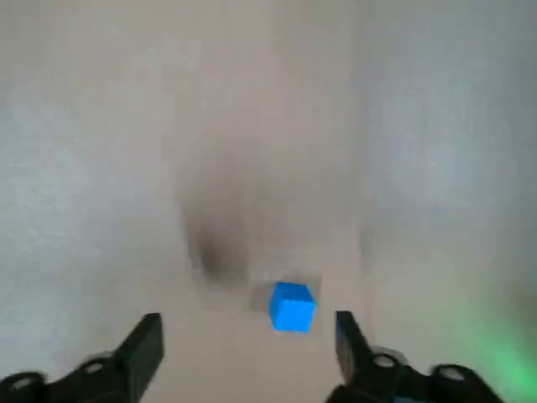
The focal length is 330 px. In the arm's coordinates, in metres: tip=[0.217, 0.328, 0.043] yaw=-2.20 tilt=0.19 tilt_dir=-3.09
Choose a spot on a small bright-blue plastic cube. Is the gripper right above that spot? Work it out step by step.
Small bright-blue plastic cube: at (291, 301)
Spot straight below the gripper: (247, 273)
Offset right in the image ~ 0.025 m
Offset up in the image ~ -0.012 m
Image right, in the arm's axes = (cos(yaw), sin(yaw)) = (cos(-2.20), sin(-2.20)) = (-0.589, -0.808)
Image up, in the arm's axes = (-sin(yaw), cos(yaw)) = (0.808, -0.589)
Move = offset right * image right + offset up * image up = 0.025 * (-0.589, -0.808) + (-0.012) * (0.808, -0.589) = (-0.024, -0.013) m
Goal = tip + move = (0.217, 0.328) + (-0.024, -0.013) = (0.193, 0.315) m
Length of the move = sqrt((-0.024)**2 + (-0.013)**2) = 0.027 m
Lined up (within 0.02 m)? 0.027 >= 0.02, so no
